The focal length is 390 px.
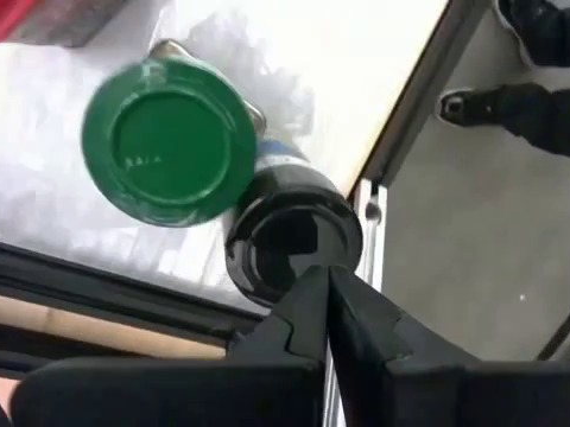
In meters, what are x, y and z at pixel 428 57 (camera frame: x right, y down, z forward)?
(0.081, -0.088, 0.214)

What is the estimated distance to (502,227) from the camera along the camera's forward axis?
3.963 feet

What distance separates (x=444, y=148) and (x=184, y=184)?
3.549 feet

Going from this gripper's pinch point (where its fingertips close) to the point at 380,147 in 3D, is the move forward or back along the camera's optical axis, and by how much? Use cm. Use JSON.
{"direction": "forward", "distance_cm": 12.2}

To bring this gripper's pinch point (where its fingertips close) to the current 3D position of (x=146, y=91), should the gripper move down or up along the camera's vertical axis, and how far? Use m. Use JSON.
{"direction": "up", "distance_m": 0.051}

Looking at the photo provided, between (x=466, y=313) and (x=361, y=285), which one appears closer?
(x=361, y=285)

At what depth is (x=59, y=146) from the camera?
0.202 metres

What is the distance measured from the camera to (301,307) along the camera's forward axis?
7.7 cm

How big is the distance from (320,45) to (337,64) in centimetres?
1.4

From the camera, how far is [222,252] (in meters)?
0.242

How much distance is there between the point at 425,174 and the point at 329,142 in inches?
37.02

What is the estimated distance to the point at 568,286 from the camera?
1.363 m

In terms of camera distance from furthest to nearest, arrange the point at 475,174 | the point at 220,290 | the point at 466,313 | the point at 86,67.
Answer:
1. the point at 466,313
2. the point at 475,174
3. the point at 220,290
4. the point at 86,67

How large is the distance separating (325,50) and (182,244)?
0.139 meters

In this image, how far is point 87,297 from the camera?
0.219 metres

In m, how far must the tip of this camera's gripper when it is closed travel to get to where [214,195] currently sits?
0.042

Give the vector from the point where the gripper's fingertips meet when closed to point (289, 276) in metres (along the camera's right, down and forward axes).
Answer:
(-0.012, 0.000, 0.016)

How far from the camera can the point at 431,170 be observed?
3.552 feet

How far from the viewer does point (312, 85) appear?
0.693 ft

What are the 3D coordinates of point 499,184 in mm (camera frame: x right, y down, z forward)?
(650, -88, 1144)

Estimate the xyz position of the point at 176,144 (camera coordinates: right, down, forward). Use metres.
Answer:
(-0.029, -0.019, 0.105)

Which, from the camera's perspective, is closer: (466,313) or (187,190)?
(187,190)

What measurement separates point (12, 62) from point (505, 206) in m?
1.289

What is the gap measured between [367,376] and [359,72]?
182 mm

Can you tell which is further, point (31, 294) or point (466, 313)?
point (466, 313)

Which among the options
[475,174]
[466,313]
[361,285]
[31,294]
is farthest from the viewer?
[466,313]

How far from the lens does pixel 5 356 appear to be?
8.63 inches
